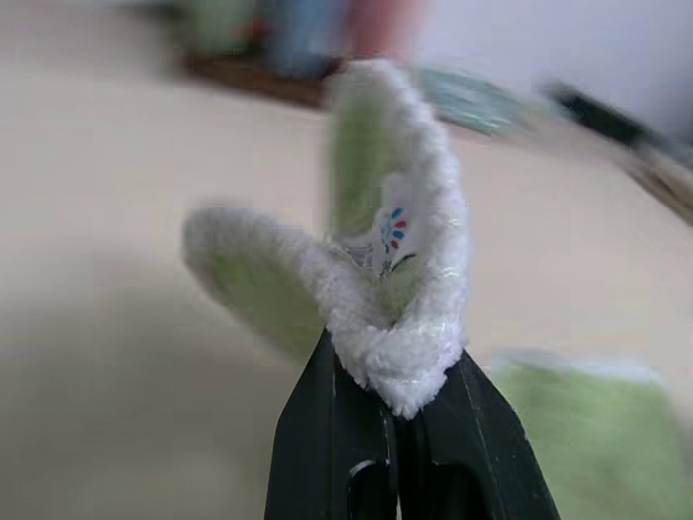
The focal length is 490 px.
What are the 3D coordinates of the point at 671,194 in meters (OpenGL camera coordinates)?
(0.434, 0.088, -0.662)

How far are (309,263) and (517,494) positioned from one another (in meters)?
0.051

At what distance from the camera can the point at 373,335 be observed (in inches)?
2.66

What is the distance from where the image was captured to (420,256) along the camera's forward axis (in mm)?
78

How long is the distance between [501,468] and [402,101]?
71 millimetres

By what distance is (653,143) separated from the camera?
82.3 centimetres

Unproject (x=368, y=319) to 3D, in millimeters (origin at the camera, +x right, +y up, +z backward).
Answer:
(3, -9, -75)

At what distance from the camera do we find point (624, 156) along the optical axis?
80.4 centimetres

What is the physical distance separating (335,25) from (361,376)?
47.7 centimetres

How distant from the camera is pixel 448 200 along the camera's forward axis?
0.265 ft

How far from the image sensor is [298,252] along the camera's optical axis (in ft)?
0.308

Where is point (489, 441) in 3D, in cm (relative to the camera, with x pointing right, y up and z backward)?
(1.8, -2.3, -6.1)

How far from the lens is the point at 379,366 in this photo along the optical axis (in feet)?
0.210

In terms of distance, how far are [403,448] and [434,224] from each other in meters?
0.034

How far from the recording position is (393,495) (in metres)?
0.061

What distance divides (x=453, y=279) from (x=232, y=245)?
55 millimetres

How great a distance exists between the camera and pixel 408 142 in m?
0.094
